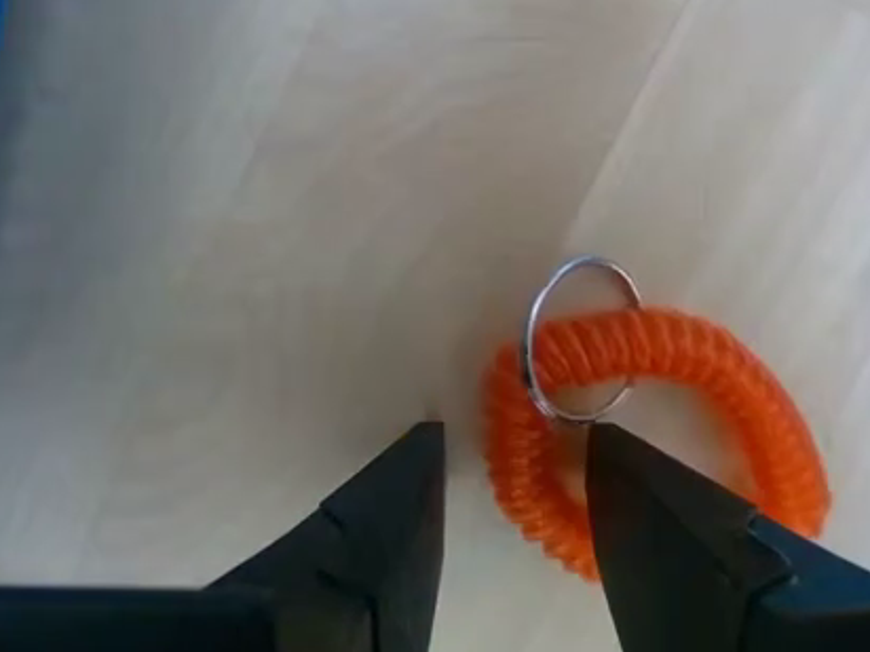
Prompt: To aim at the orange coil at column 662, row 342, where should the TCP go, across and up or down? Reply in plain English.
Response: For the TCP to aim directly at the orange coil at column 662, row 342, the required in-plane correction is 2.1 cm right and 2.0 cm up.

